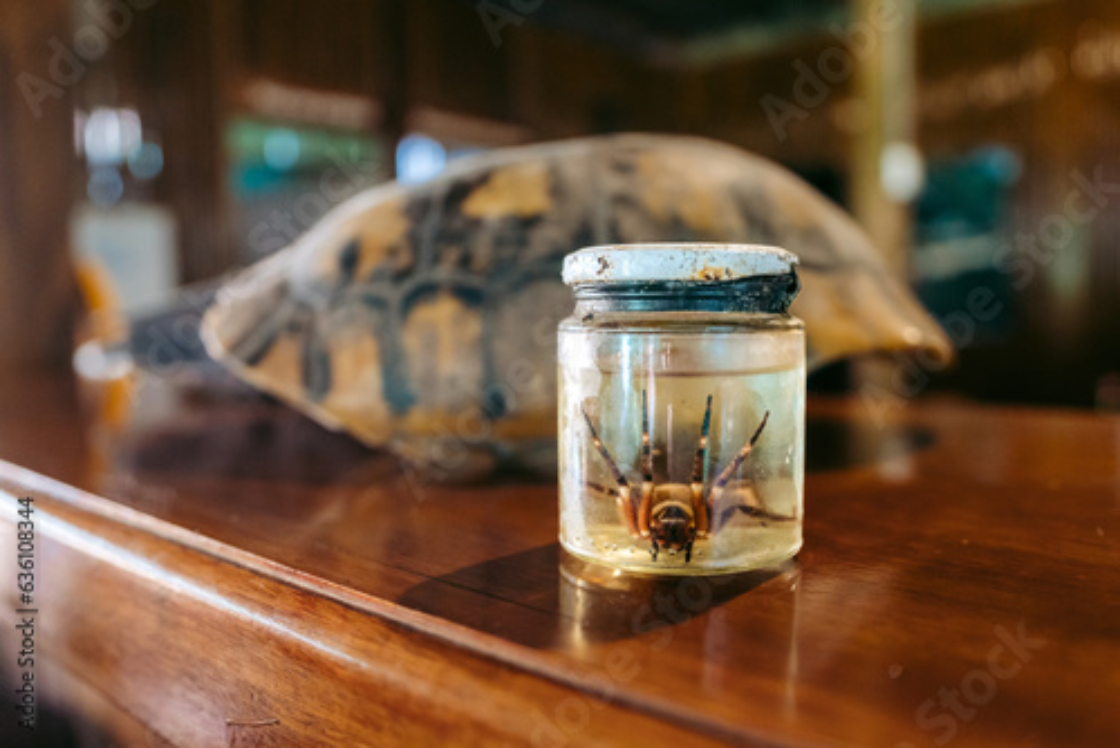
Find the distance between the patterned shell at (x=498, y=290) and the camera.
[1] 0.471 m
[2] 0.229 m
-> [1]
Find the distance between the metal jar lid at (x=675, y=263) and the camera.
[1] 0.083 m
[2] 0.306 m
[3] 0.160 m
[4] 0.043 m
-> [2]
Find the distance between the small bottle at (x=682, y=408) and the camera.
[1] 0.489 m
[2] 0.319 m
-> [2]
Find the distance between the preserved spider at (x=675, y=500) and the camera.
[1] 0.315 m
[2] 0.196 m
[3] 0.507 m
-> [1]
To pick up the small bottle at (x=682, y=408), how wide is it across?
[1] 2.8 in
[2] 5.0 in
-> [1]
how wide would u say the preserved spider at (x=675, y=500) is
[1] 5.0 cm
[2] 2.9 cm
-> [1]
